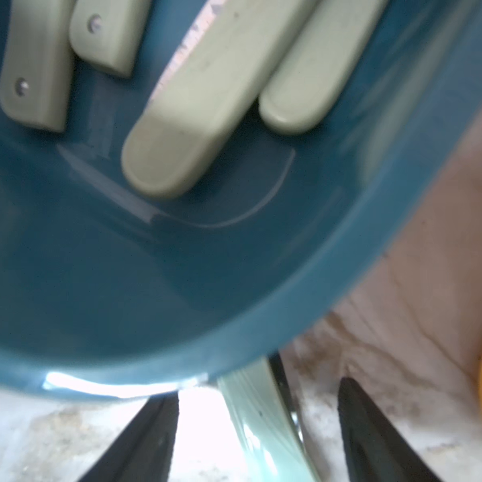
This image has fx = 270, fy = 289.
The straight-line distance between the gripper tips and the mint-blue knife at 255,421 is 1 centimetre.
